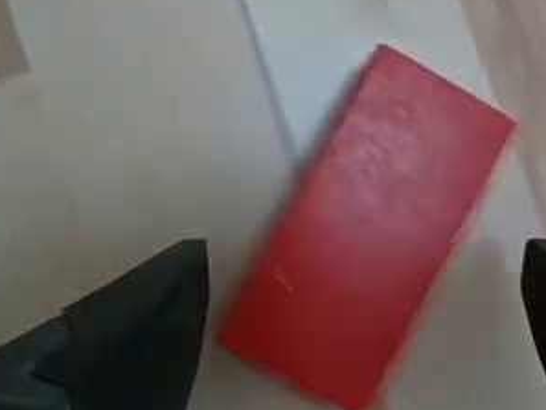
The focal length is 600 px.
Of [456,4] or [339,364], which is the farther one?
[456,4]

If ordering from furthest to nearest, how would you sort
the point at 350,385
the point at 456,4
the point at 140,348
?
1. the point at 456,4
2. the point at 350,385
3. the point at 140,348

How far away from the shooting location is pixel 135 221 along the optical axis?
4.57 inches

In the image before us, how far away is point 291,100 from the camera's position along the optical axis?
119 mm

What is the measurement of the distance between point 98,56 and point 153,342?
62mm

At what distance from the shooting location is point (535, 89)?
123mm

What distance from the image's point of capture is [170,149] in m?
0.117

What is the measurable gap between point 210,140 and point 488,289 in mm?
63

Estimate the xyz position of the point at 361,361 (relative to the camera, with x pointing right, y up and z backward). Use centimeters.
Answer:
(1.5, -2.6, -10.2)

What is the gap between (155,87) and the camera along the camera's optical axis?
0.117 m

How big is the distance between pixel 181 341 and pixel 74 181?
42 millimetres

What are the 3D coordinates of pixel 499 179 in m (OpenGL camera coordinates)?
(0.047, 0.005, -0.121)

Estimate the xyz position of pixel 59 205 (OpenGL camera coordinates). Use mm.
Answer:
(-40, 0, -115)

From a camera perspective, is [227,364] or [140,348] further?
[227,364]

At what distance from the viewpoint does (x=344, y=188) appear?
0.103 meters

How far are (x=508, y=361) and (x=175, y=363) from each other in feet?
0.225

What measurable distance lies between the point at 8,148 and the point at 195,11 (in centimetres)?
4.4

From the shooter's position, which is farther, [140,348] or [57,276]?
[57,276]

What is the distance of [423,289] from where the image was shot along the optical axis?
10.3 centimetres

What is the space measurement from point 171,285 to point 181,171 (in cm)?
3.4

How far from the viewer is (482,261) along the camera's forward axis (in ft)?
0.394

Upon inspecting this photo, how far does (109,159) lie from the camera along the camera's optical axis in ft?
0.381

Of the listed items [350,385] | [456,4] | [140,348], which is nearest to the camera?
[140,348]
